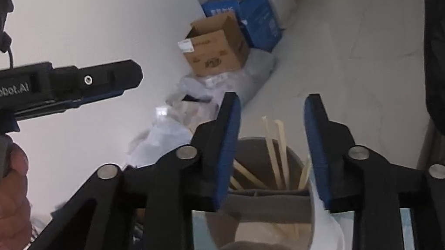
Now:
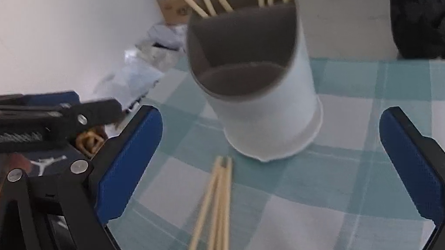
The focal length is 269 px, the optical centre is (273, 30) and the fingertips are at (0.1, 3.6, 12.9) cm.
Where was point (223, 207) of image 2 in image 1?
out of view
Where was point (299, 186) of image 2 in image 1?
out of view
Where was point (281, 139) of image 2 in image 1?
out of view
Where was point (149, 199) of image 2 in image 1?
out of view
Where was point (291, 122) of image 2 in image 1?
out of view
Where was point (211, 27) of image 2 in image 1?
[234, 203]
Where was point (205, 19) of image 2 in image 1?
[229, 195]
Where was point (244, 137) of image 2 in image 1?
out of view
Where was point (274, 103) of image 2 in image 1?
out of view
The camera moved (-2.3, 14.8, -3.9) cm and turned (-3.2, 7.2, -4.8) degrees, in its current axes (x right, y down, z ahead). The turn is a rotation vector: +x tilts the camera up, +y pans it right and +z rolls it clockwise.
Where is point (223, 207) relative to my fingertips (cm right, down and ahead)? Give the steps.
Match in image 1: out of view, so can't triangulate
Estimated depth: about 21.9 cm
Right of the camera: about -5.0 cm
Down from the camera: about 17.4 cm
From the fingertips = (right, down, depth) - fingertips = (-5.0, 17.4, 21.9) - (0.1, 3.6, 12.9) = (-5.1, 13.8, 9.0) cm
Would the fingertips close on that exact spot? no
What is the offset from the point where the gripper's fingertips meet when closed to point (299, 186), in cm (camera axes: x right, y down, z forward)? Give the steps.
Match in image 1: out of view, so can't triangulate
Estimated depth: about 22.9 cm
Right of the camera: about 2.5 cm
Down from the camera: about 15.2 cm
From the fingertips = (right, down, depth) - fingertips = (2.5, 15.2, 22.9) - (0.1, 3.6, 12.9) = (2.4, 11.6, 10.0) cm
Would the fingertips close on that exact spot? no
